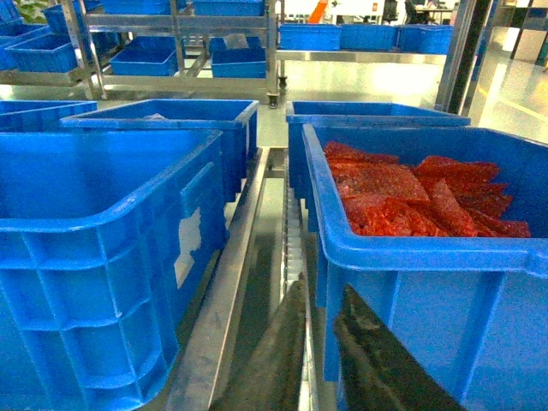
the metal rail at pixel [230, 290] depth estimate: 40.5 centimetres
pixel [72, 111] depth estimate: 96.5 centimetres
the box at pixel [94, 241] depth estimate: 20.8 centimetres
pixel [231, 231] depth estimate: 55.7 centimetres
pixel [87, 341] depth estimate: 24.3 centimetres
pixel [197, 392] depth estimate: 27.7 centimetres
